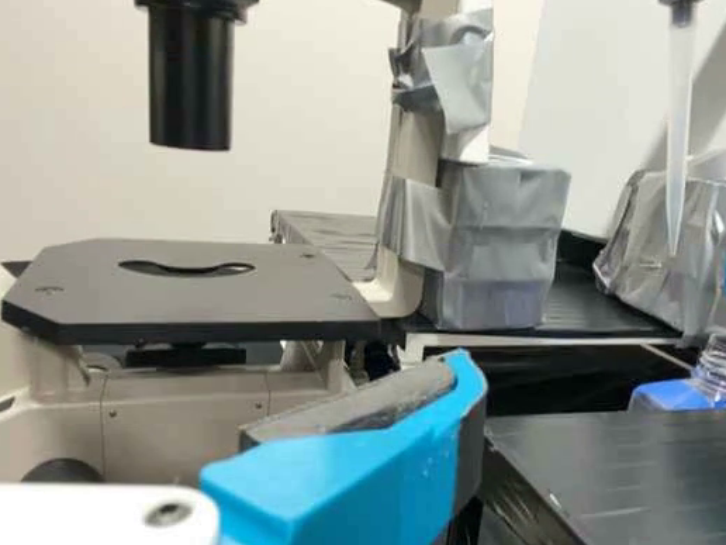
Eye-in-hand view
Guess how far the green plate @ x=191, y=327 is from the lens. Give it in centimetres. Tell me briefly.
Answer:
I don't see a green plate.
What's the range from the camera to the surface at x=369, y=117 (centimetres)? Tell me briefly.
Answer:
That's 126.8 centimetres.
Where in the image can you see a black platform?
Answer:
x=674, y=516
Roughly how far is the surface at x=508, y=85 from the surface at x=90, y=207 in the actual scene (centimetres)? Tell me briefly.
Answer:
Around 86.8 centimetres.
